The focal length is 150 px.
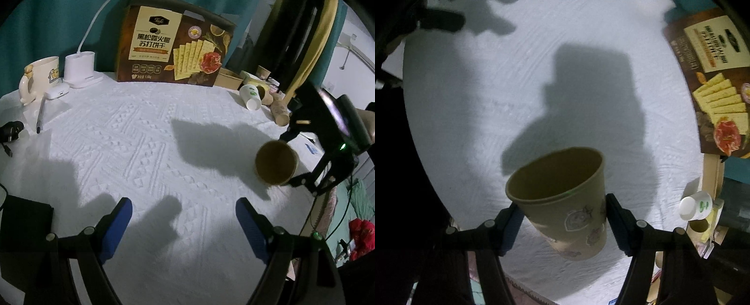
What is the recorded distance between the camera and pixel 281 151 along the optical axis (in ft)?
0.673

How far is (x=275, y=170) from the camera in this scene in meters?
0.207

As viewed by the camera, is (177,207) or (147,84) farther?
(147,84)

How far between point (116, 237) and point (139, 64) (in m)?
0.388

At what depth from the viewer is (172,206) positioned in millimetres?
159

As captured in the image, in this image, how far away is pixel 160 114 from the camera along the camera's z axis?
277 millimetres

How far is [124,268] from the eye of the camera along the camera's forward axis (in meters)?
0.096

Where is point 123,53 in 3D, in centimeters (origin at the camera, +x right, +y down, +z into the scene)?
(-15.4, -24.4, 28.8)

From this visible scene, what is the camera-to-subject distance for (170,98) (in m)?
0.338

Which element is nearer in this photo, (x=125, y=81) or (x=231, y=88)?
(x=125, y=81)

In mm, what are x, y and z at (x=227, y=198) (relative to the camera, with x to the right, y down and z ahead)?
(54, 61, 191)

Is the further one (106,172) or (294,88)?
(294,88)

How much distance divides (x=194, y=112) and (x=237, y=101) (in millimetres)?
245

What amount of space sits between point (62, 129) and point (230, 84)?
0.570 metres

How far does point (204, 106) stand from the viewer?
362 millimetres

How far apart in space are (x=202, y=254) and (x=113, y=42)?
54.8 cm

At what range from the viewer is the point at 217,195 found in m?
0.189

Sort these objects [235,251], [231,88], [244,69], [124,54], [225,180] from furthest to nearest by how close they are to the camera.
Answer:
[244,69]
[231,88]
[124,54]
[225,180]
[235,251]

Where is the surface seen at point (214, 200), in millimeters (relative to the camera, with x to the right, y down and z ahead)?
(35, 60, 183)

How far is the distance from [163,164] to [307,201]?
1.054 feet

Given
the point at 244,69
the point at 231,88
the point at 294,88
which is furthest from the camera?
the point at 244,69

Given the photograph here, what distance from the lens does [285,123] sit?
17.76 inches

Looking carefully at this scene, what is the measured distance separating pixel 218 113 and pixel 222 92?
0.186 m
